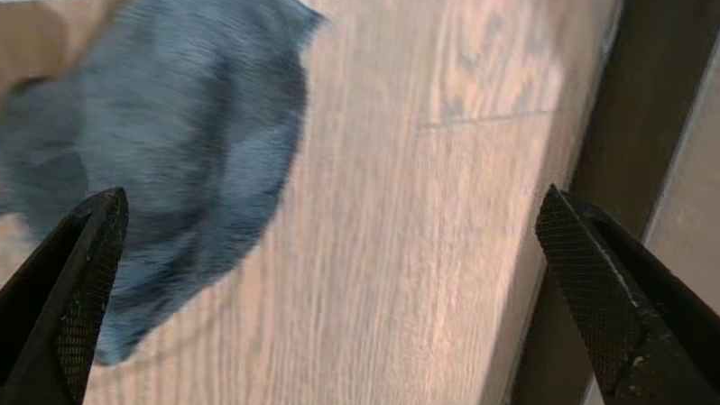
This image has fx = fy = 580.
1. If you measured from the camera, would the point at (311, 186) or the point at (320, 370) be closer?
point at (311, 186)
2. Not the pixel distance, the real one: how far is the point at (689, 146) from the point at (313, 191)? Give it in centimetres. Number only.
19.9
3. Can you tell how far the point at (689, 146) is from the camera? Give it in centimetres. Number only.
32.6
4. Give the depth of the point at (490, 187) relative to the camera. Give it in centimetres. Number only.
37.8
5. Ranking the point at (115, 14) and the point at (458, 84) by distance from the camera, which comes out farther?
point at (458, 84)
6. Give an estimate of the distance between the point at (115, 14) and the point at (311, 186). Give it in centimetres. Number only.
12.6
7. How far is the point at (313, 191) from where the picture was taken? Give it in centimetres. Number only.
30.6
